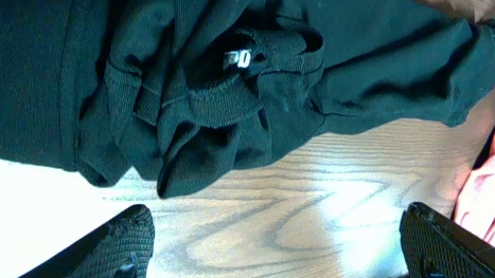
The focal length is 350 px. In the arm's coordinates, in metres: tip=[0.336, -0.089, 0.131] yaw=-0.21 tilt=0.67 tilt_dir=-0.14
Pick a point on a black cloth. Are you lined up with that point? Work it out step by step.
Black cloth: at (100, 2)
Going straight down, the gripper lands at: (145, 101)
Error right in the picture ≈ -0.007 m
Error up in the picture ≈ 0.046 m
Picture right, in the arm's axes = (cos(yaw), sin(yaw)) = (cos(-0.21), sin(-0.21)) = (0.978, -0.208)
Picture up, in the arm's axes = (-sin(yaw), cos(yaw)) = (0.208, 0.978)
Move = error right × picture right + error up × picture up = -0.007 × (0.978, -0.208) + 0.046 × (0.208, 0.978) = (0.003, 0.046) m
Target = tip + move = (0.336, -0.089) + (0.003, 0.046) = (0.339, -0.043) m
Distance to move = √(0.003² + 0.046²) = 0.046 m
Lined up (within 0.02 m)? 0.046 ≥ 0.02, so no
